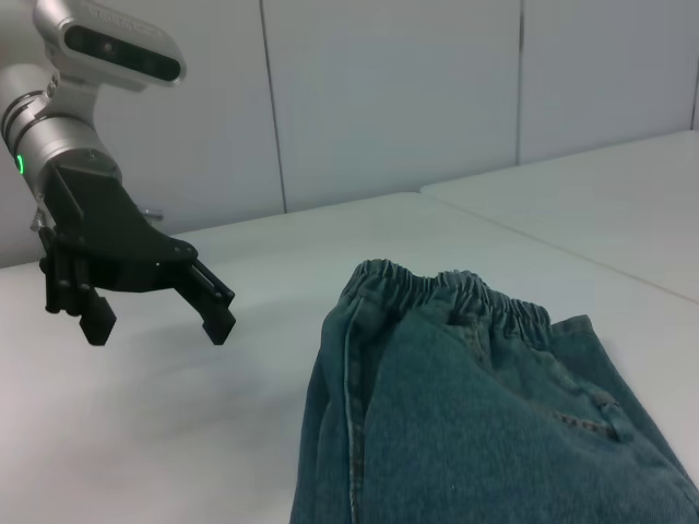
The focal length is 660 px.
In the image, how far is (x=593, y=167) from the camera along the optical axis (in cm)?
101.1

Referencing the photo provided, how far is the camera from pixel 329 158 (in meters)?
0.90

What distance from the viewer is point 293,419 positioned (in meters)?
0.45

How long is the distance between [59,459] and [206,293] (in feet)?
0.49

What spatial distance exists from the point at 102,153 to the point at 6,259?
0.41m

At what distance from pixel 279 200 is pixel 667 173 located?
55.6 centimetres

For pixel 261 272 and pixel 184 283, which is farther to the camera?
pixel 261 272

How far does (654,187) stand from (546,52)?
258 mm

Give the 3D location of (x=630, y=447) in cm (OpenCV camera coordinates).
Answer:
(15.2, 10.2, 37.2)

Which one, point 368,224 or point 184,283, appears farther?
point 368,224

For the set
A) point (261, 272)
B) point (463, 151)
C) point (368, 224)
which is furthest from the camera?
point (463, 151)

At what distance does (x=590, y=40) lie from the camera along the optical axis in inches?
39.95

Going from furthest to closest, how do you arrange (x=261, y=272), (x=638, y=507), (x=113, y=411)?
(x=261, y=272) → (x=113, y=411) → (x=638, y=507)

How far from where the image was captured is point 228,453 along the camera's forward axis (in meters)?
0.42

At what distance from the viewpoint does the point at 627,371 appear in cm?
48.0

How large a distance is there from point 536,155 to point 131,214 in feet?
2.54

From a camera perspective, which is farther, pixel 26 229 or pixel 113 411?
pixel 26 229

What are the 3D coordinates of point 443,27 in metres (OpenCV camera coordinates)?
(0.119, -0.322, 0.907)

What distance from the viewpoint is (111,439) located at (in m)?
0.45

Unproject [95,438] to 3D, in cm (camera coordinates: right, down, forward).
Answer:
(-17.6, 11.8, 45.0)

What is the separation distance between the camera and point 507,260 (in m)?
0.69

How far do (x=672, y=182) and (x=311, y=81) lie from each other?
0.51 meters

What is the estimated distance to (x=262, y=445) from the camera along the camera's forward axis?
428 mm
